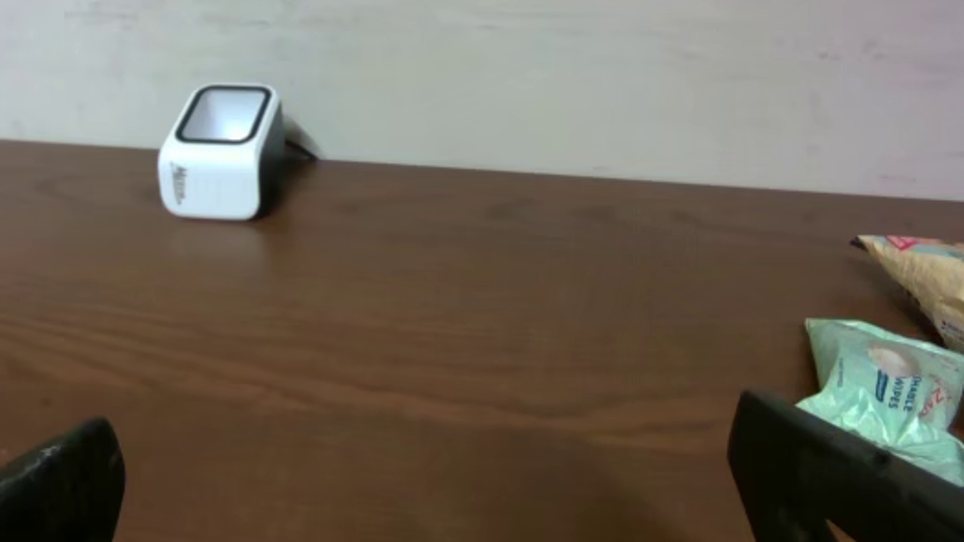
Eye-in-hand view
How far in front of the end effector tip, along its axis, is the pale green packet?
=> 6.5 inches
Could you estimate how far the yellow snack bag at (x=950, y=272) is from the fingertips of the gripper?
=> 16.1 inches
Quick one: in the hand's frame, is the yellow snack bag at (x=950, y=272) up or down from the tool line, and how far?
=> Down by 3.6 inches
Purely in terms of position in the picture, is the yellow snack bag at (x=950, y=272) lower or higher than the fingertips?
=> Higher
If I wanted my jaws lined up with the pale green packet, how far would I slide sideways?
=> Right by 9.2 inches
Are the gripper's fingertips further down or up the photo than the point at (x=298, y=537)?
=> Up
